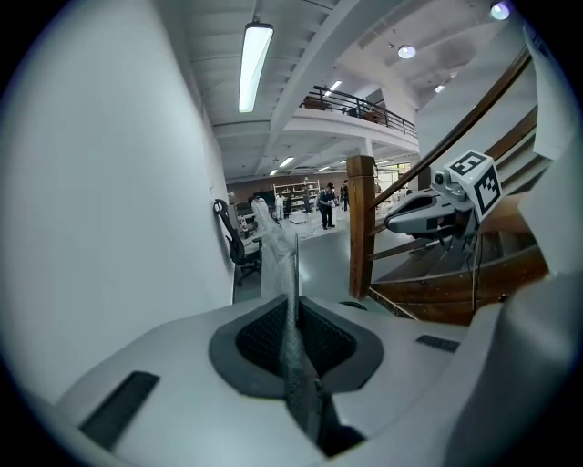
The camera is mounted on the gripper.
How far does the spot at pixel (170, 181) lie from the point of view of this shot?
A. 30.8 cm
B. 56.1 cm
B
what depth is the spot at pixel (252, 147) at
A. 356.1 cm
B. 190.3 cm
A
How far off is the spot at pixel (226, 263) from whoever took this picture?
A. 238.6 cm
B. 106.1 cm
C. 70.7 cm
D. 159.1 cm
D
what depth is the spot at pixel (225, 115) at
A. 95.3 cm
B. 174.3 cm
B
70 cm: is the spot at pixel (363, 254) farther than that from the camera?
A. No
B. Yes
B
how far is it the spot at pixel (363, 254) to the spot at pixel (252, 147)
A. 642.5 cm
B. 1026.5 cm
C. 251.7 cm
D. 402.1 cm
D
